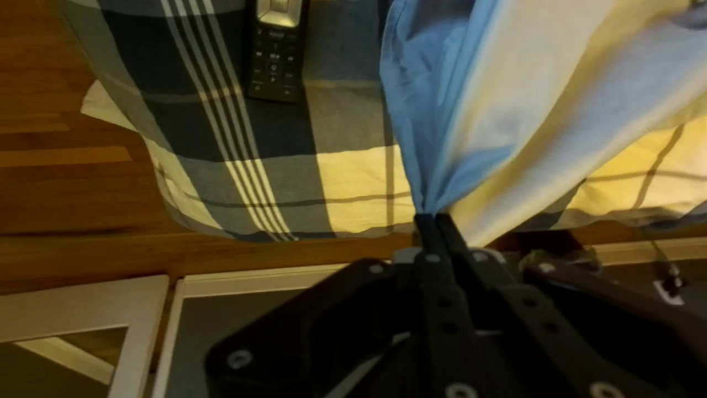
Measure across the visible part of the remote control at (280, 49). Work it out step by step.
Actual span ~ 4.2 cm
Opposite edges: (251, 47), (302, 52)
Apparent span = sqrt((302 - 251)**2 + (52 - 47)**2) = 51 px
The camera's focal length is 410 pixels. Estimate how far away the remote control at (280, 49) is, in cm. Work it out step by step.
Distance = focal length * actual span / apparent span = 410 * 4.2 / 51 = 33.8 cm
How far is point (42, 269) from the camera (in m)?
1.605
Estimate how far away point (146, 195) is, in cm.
136.8
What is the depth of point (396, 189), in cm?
49.4
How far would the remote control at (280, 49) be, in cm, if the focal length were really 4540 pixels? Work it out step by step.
Distance = focal length * actual span / apparent span = 4540 * 4.2 / 51 = 373.9 cm
